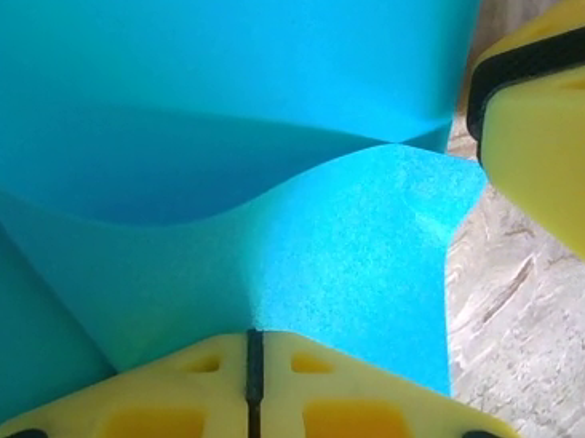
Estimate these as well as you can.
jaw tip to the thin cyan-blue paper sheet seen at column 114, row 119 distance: 4.7 centimetres
